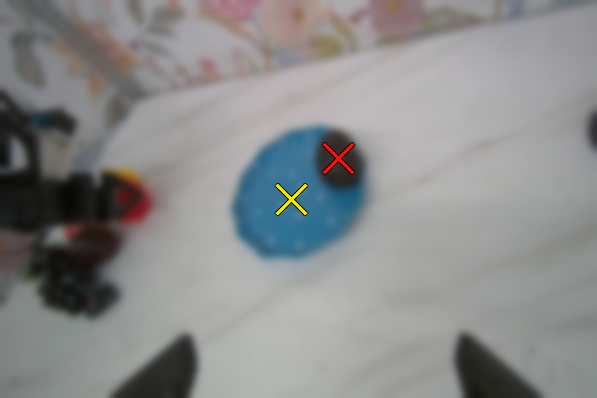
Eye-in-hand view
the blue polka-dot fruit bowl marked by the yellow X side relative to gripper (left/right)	left
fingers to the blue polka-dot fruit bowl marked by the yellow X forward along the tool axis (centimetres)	26.9
